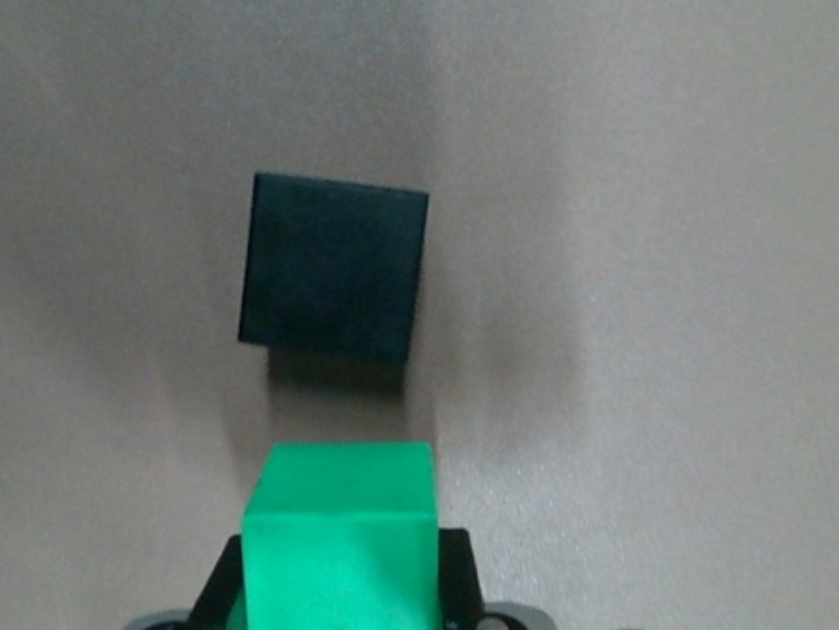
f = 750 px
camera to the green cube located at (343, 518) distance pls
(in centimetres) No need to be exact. 13 centimetres
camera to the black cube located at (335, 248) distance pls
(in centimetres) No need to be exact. 15 centimetres
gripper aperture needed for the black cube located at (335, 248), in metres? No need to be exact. 0.03 metres
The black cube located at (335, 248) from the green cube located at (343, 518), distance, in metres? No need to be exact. 0.05 metres
